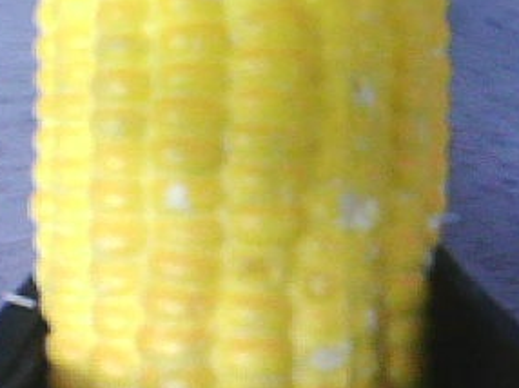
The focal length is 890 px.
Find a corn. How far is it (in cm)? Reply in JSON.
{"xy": [240, 171], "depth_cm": 8.7}
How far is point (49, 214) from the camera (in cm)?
9.5
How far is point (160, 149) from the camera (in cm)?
8.7
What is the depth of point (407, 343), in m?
0.097
